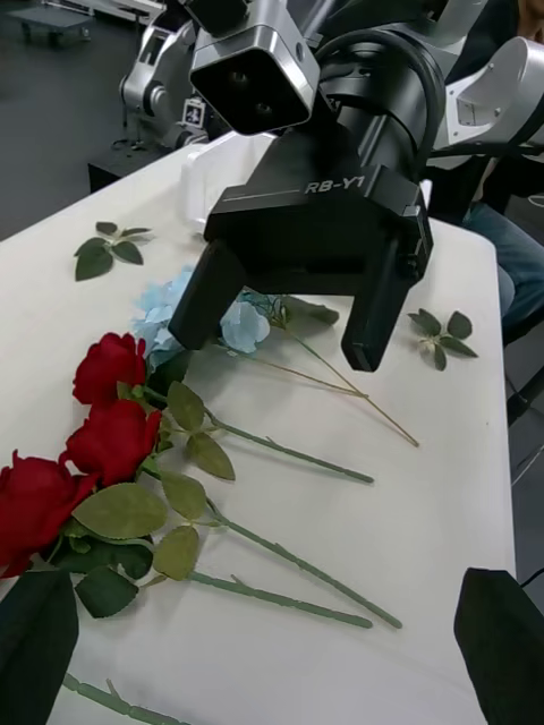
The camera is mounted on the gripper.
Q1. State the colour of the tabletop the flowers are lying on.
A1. The tabletop is white.

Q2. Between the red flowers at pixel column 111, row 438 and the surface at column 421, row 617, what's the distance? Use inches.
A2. About 11.5 in.

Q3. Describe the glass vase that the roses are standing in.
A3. There's no vase; the roses are lying on the table.

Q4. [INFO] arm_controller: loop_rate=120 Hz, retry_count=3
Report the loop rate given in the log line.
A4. 120 Hz

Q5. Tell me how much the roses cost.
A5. Can't tell from the photo.

